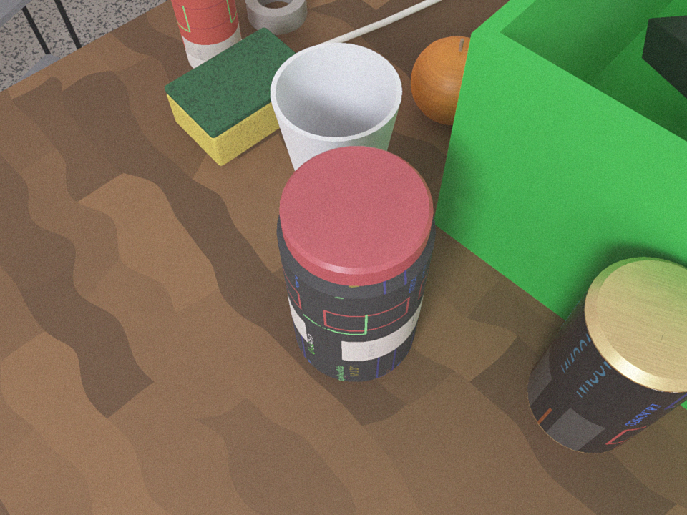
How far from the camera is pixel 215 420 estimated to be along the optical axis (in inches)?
15.66

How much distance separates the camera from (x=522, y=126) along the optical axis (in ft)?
1.097

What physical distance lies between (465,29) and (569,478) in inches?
14.40

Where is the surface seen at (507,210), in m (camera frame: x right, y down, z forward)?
(0.097, -0.028, 0.391)

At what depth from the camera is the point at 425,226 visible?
0.296 meters

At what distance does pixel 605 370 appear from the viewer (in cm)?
29.5

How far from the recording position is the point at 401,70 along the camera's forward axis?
53.6 centimetres

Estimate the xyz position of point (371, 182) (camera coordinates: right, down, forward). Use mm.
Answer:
(13, -35, 308)

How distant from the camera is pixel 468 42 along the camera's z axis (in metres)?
0.470

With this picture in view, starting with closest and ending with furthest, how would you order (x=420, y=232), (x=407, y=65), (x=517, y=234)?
(x=420, y=232) < (x=517, y=234) < (x=407, y=65)

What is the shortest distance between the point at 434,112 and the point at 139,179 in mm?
220

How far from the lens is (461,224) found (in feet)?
1.437

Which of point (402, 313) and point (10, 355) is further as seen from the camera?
point (10, 355)

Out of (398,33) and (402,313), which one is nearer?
(402,313)

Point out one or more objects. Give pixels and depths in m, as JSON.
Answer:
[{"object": "cup", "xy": [335, 99], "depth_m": 0.452}, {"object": "sponge", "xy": [230, 96], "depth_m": 0.474}]

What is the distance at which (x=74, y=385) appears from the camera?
40.9 centimetres

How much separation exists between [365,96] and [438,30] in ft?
0.516

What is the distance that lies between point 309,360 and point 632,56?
0.365m
